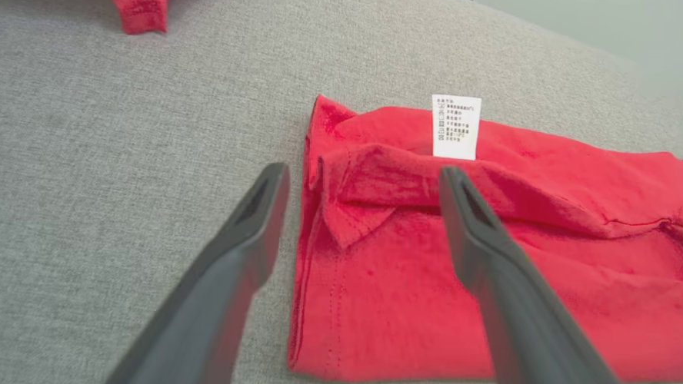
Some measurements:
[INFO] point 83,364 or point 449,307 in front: point 83,364
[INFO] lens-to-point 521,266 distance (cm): 7.3
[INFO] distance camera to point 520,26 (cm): 42.6
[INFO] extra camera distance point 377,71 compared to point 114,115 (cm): 7.8
